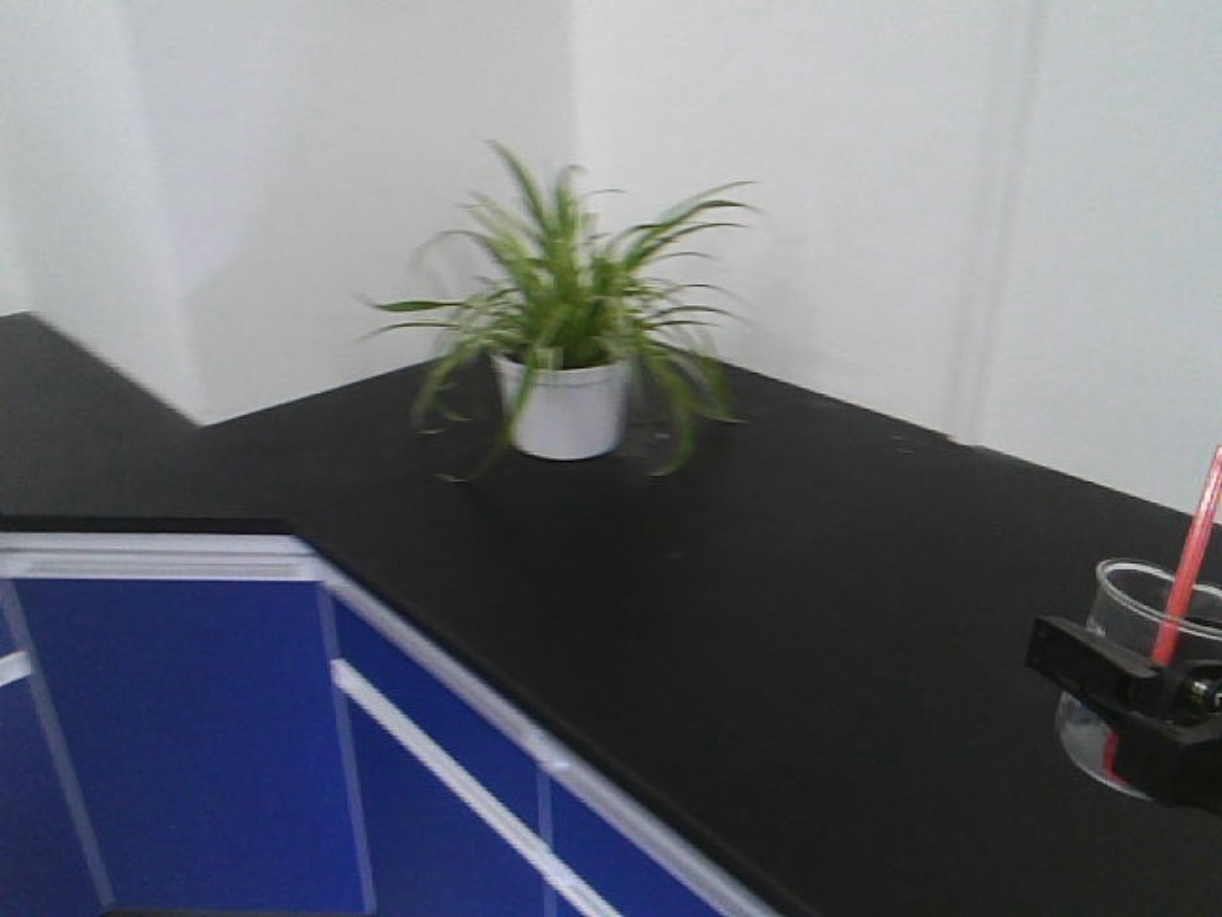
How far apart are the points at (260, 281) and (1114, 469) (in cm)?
111.7
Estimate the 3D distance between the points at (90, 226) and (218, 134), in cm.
25.8
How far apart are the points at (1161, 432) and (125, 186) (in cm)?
125.4
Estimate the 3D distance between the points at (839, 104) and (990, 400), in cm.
42.8
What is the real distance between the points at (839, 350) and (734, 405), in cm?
16.5
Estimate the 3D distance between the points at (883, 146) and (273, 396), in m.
0.894
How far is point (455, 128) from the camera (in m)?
1.429
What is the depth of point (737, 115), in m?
1.322
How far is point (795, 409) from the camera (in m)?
1.347
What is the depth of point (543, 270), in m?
1.147
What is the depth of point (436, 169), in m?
1.426
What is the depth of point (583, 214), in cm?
158.9
